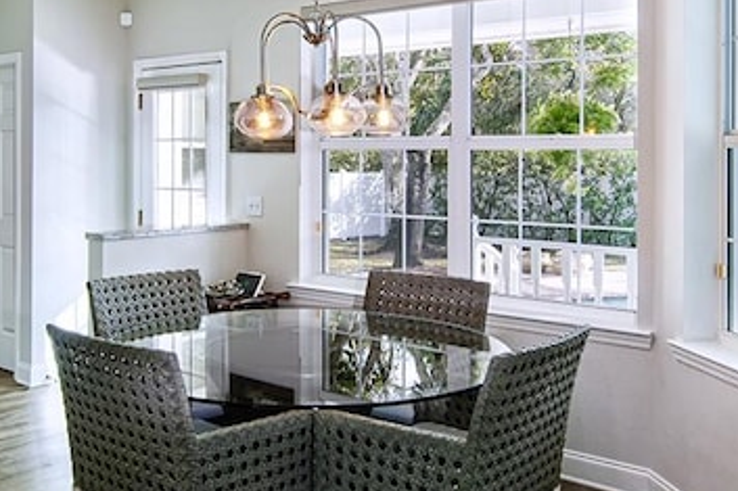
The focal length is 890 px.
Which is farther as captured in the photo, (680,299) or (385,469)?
(680,299)

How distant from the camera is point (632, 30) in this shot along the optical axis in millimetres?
3910

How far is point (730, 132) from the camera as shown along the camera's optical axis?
11.5 feet

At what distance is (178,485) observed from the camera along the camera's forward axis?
2.38m

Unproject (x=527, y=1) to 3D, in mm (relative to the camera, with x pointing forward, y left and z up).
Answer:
(4128, -717, 1120)

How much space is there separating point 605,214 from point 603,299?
0.38 m

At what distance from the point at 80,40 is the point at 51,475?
284 centimetres

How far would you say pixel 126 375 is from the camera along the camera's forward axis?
236cm

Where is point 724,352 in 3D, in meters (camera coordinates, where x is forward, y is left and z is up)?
(3.49, -1.28, -0.38)

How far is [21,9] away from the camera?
5.18 m

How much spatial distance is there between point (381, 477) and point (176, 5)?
3806mm

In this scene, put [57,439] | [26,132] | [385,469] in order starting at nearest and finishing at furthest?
[385,469]
[57,439]
[26,132]

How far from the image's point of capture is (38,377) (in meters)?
5.26

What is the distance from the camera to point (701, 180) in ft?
11.7

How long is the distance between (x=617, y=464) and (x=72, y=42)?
3.89 meters

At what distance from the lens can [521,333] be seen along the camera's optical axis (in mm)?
4178

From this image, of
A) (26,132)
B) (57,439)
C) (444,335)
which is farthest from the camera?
(26,132)

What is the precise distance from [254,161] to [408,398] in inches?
110

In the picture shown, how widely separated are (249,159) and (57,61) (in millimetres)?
1389

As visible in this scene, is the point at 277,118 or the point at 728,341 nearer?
the point at 277,118

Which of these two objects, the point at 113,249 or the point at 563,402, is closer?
the point at 563,402

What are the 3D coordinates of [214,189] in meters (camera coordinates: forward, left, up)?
(5.39, 0.95, 0.35)

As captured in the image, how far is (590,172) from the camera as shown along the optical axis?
404 cm
